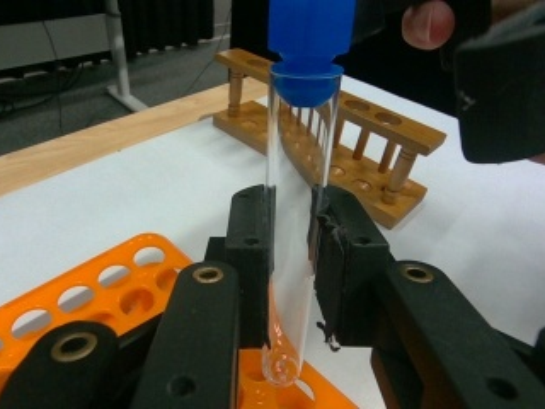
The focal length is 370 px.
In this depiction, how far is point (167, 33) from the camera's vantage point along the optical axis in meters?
2.298

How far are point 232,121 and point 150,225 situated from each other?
0.577ft

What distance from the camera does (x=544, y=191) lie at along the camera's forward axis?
414 millimetres

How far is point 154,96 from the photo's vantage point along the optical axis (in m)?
1.885

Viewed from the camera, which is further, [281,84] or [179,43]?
[179,43]

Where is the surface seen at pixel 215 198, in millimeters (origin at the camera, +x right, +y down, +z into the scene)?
(-53, -5, 339)

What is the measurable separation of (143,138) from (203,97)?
0.458ft

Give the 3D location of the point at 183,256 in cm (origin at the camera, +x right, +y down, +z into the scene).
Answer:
(-5.4, 3.1, 21.9)

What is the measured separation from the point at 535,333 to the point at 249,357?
21.8cm

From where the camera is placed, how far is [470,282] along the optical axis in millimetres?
298

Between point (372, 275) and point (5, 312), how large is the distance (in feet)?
0.622

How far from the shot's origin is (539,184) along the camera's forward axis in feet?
1.389

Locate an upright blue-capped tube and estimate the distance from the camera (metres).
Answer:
(295, 196), 0.074 metres

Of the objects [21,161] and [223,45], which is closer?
[21,161]

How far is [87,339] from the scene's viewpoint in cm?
6.1

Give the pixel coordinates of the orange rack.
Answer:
[106,288]

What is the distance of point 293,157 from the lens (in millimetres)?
70

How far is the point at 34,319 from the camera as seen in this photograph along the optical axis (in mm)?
226

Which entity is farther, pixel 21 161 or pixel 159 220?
pixel 21 161
